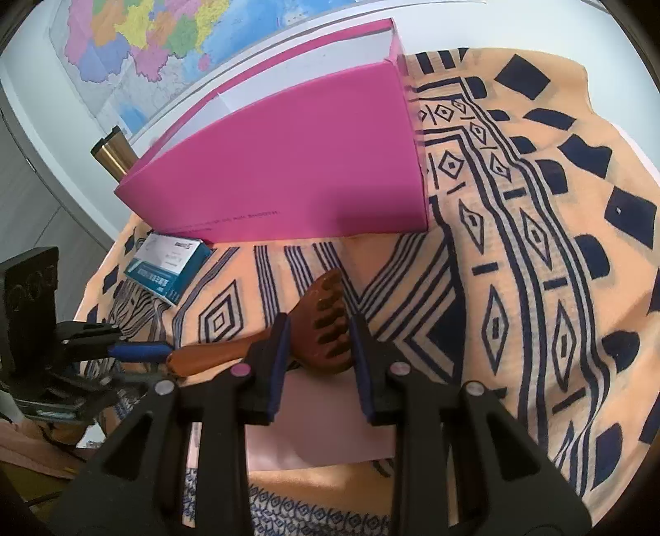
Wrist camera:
Where along the depth axis is the spot at pixel (x=294, y=121), counting from the camera? ~11 centimetres
Where along the depth axis is the spot at pixel (x=224, y=430), counting from the camera? ~5 centimetres
Where along the depth axis is the spot at pixel (x=368, y=120), counting from the camera? ~10 centimetres
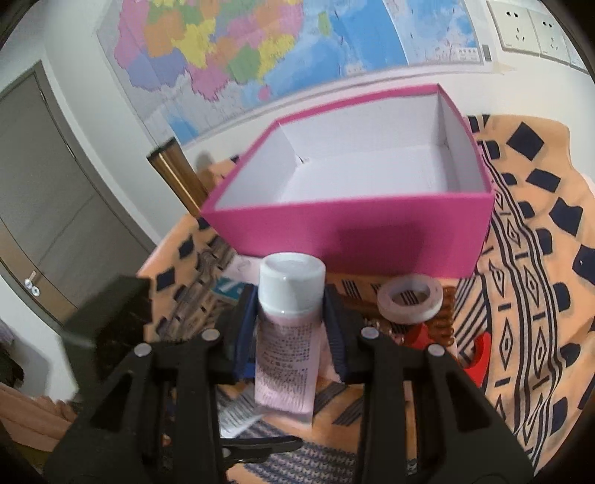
Where along the depth axis is the spot at pixel (x=446, y=273), counting from the camera? ~18 centimetres
Where along the depth axis is the spot at pixel (x=274, y=67), counting from the camera? ~36 centimetres
Where along the depth axis is the spot at pixel (x=404, y=187), counting from the camera? ~30 centimetres
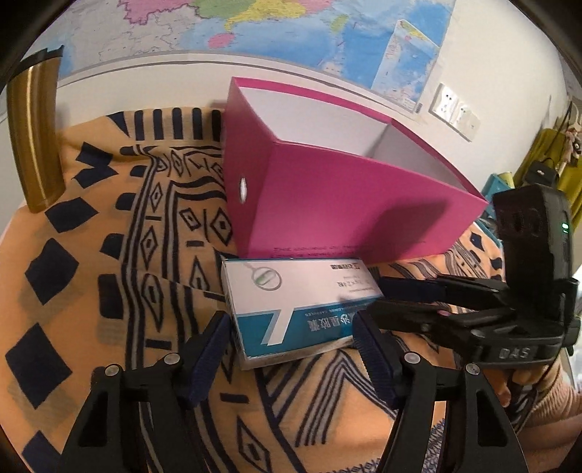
Where along the depth axis is the spot at pixel (x=276, y=150), counting from the camera? ~10 centimetres
Where along the depth axis is the spot at pixel (x=459, y=359), counting from the camera? ~16 centimetres
Where along the depth axis is the spot at pixel (x=163, y=316), counting from the camera? ~12 centimetres
